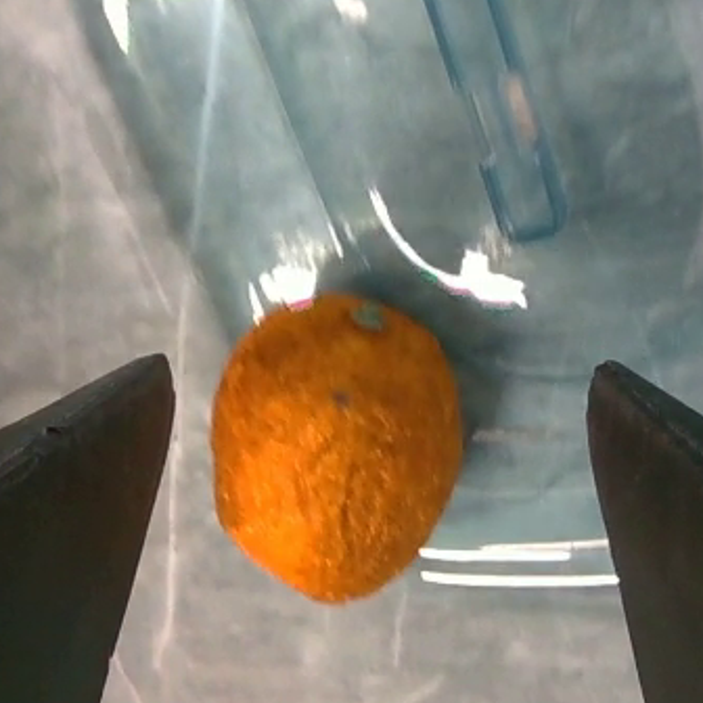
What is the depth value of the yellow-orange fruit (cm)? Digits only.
16.2

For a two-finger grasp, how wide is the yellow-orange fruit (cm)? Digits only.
5.4

